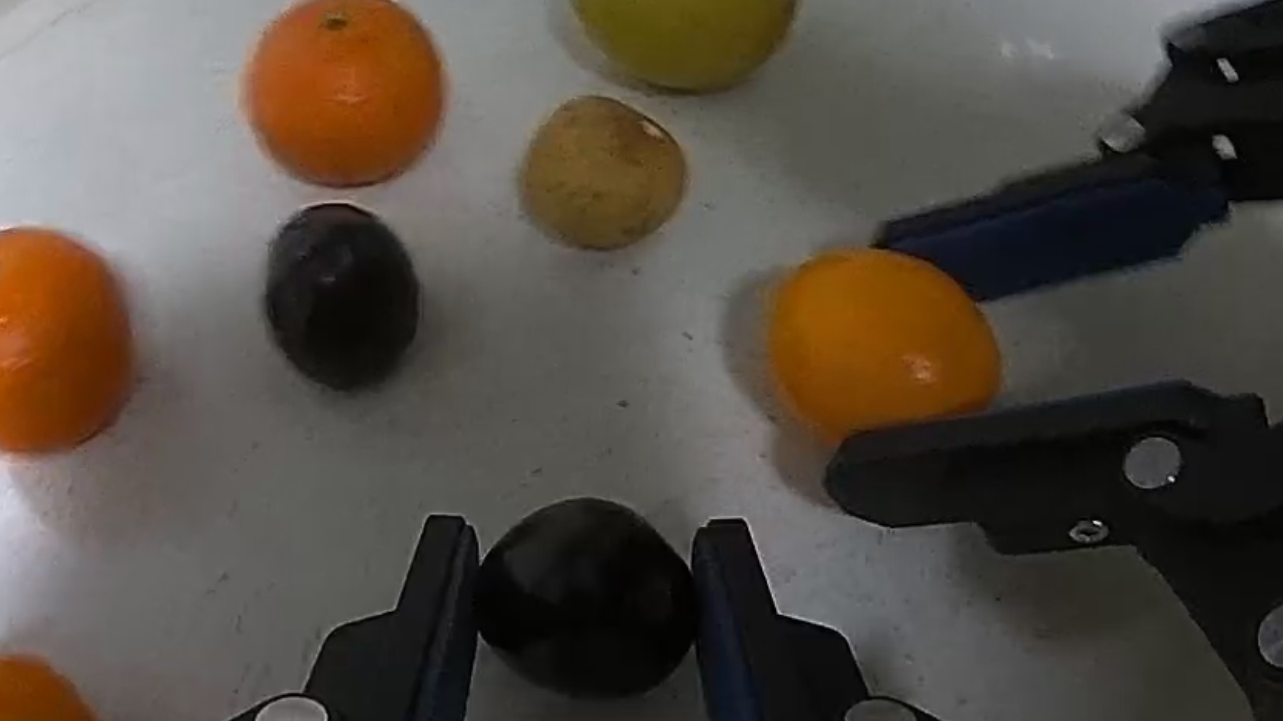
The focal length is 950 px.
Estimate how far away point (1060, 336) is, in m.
0.16
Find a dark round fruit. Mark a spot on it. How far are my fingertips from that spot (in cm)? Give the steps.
Where the fingertips would meet: at (580, 551), depth: about 13.1 cm
Dark round fruit: at (587, 598), depth: about 10.8 cm
Forward = object depth - fingertip depth = 10.8 - 13.1 = -2.3 cm
Right of the fingertips: about 0.1 cm
Down from the fingertips: about 0.0 cm
Straight-line distance = sqrt(forward^2 + right^2 + down^2) = sqrt((-2.3)^2 + 0.1^2 + 0.0^2) = 2.3 cm
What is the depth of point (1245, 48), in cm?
12.1
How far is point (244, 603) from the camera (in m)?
0.14
